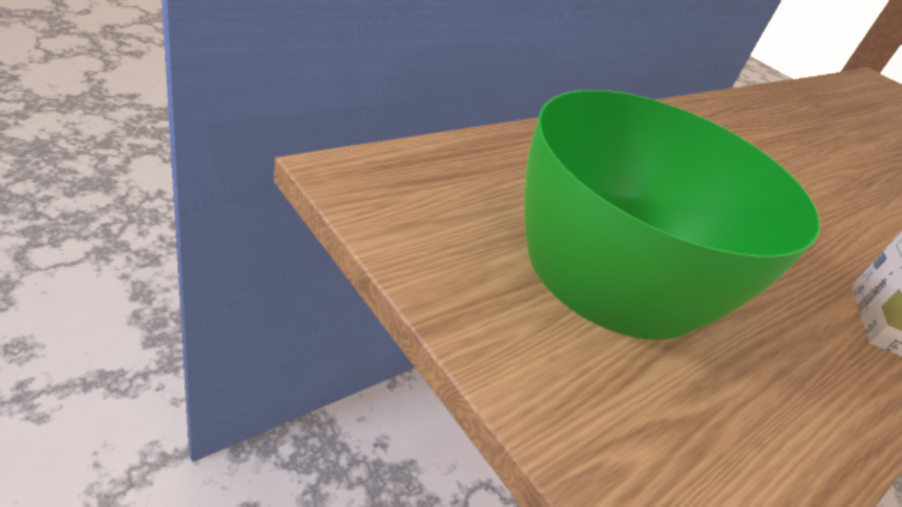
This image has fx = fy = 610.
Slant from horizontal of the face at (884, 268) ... 90 deg
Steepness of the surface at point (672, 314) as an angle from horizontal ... 73 deg
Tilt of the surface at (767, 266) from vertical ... 3 deg
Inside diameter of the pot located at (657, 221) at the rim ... 22.5 cm
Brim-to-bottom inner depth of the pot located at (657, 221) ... 11.5 cm
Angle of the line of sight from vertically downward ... 51 deg
